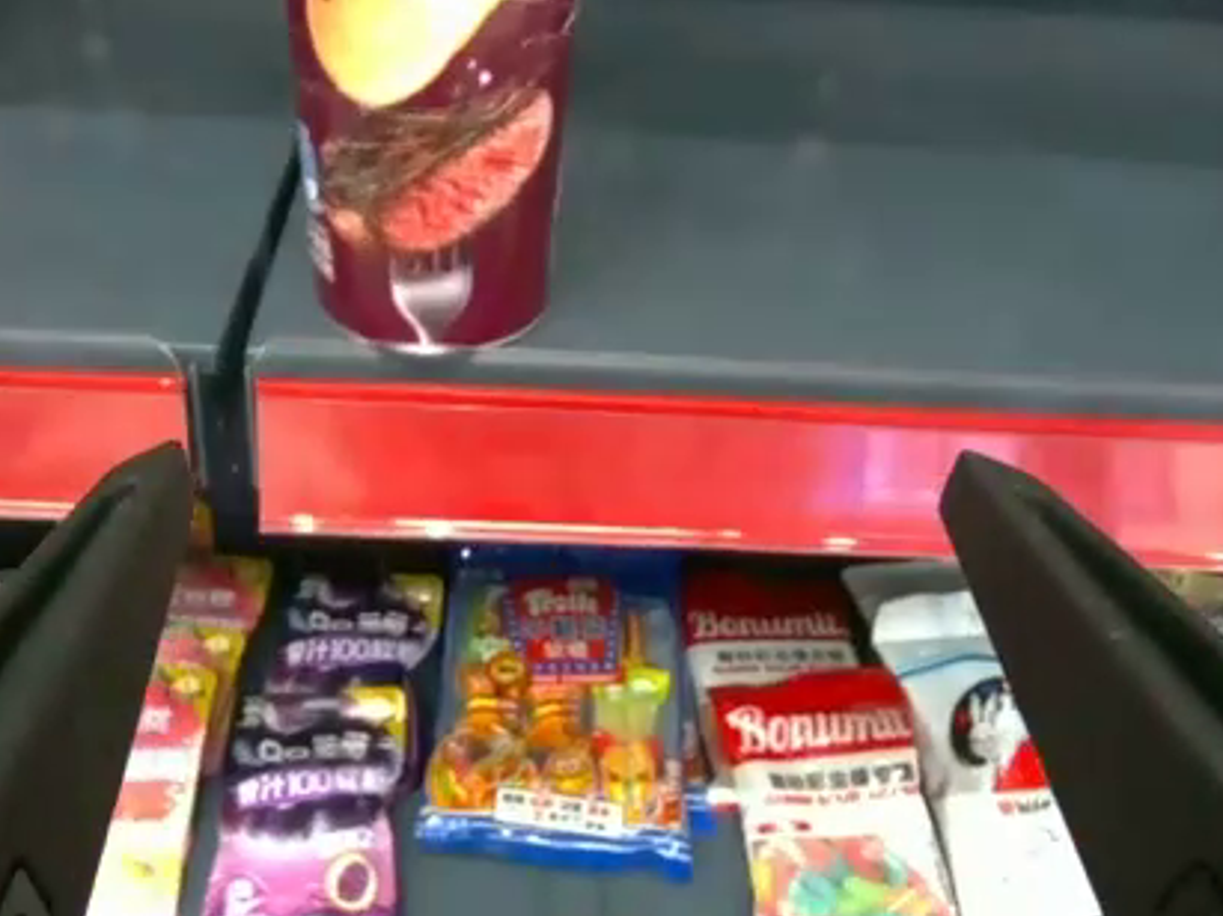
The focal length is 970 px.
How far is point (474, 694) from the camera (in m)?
0.604
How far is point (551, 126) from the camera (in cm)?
21.8
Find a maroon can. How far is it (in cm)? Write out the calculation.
Location: (432, 153)
Edge pixels: (305, 162), (557, 162)
Apparent span = 557 - 305 = 252 px
Real span ≈ 5.8 cm
Depth = focal length × real span / apparent span = 970 × 5.8 / 252 = 22.3 cm
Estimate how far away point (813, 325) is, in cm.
26.2
